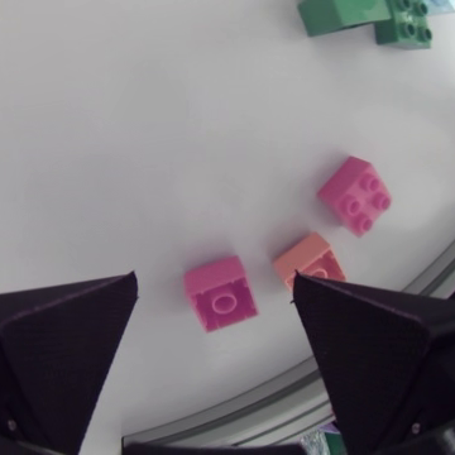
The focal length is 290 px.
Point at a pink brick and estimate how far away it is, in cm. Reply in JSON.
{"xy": [216, 283], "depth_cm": 13.6}
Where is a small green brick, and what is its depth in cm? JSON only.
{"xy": [401, 32], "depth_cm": 10.7}
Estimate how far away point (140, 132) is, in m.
0.126
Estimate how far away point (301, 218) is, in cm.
15.7
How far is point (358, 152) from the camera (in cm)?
14.8
